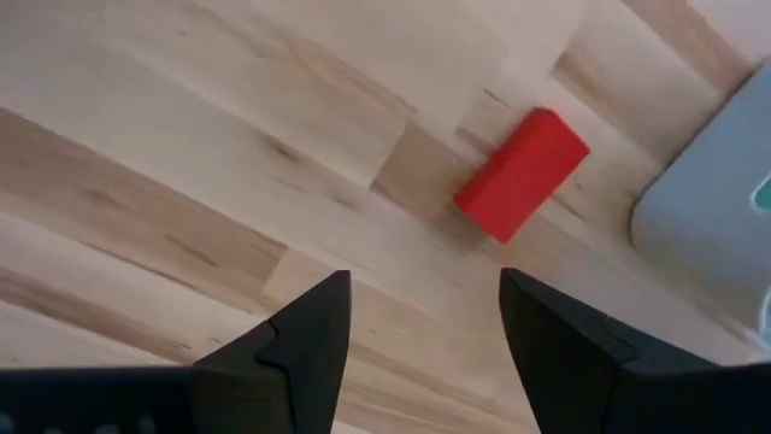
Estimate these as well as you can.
Query: With columns numbered from the left edge, is the column shift that would bring the red block at <519, 172> to the centre negative or positive?
[A] negative
[B] positive
Result: A
Query: Does a leftward nudge carry the red block at <519, 172> toward the centre or away from the centre of the image?
[A] away from the centre
[B] toward the centre
Result: B
Query: Which way, right or left, should you tell someone standing in front of the camera and facing it to turn so the pale bin at <711, 217> is straight ahead?
[A] right
[B] left
Result: B
